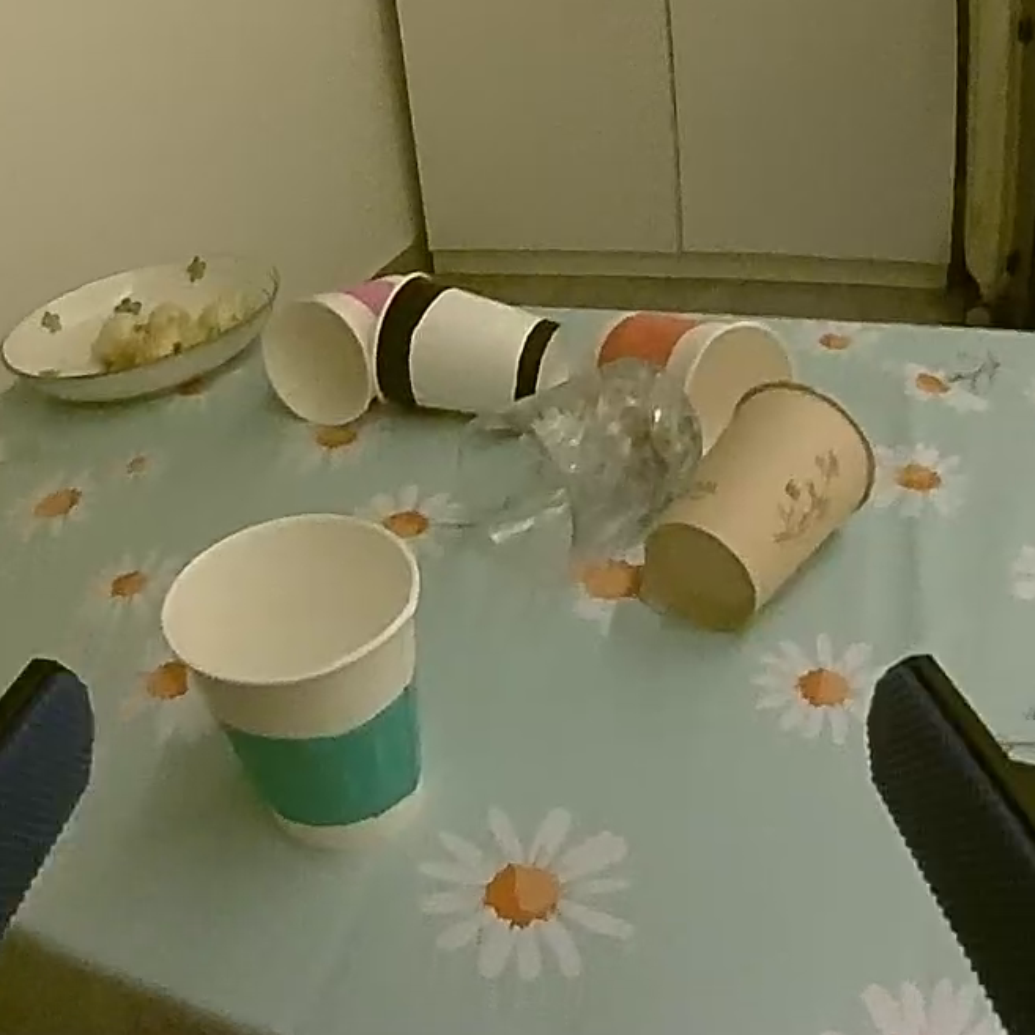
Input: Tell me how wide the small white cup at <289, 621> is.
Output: Just about 0.060 metres.
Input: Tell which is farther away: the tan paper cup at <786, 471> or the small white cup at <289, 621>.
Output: The tan paper cup.
